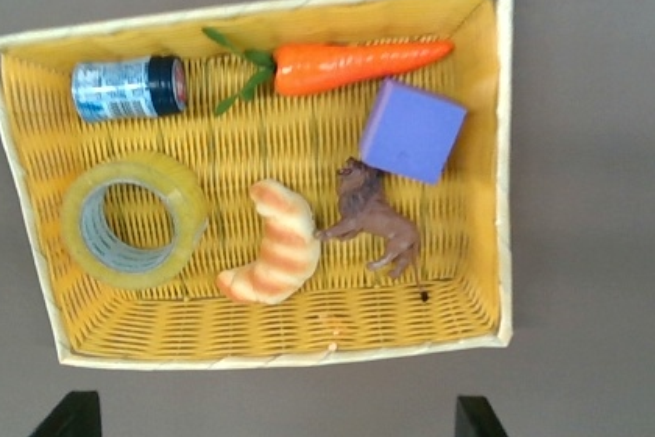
Before I do anything, I need to know how wide the brown basket is. (in cm) A rough figure will do. Answer: Around 39 cm
From this photo, how wide is the tape in cm? A rough figure will do. Answer: Around 12 cm
